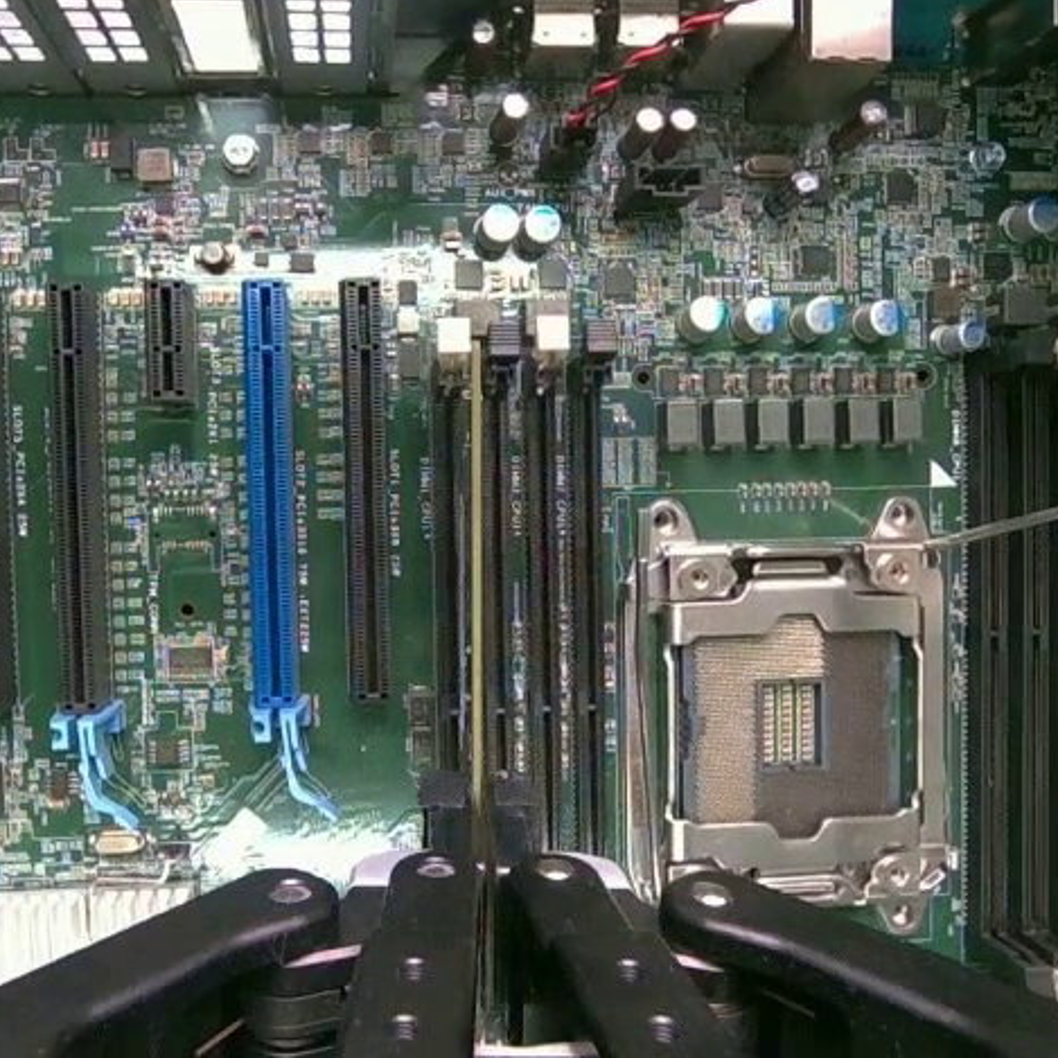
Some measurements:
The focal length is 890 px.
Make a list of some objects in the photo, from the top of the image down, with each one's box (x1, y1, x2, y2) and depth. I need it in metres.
silver cylindrical capacitor: [474, 203, 521, 262], 0.189 m
blue expansion slot: [244, 280, 336, 819], 0.185 m
black expansion slot: [338, 280, 393, 702], 0.190 m
black expansion slot: [144, 280, 199, 408], 0.186 m
black expansion slot: [47, 284, 111, 713], 0.190 m
silver cylindrical capacitor: [787, 296, 839, 343], 0.194 m
silver cylindrical capacitor: [675, 296, 729, 345], 0.193 m
silver cylindrical capacitor: [731, 296, 781, 345], 0.194 m
silver cylindrical capacitor: [850, 300, 902, 343], 0.195 m
silver CPU socket: [625, 499, 952, 932], 0.202 m

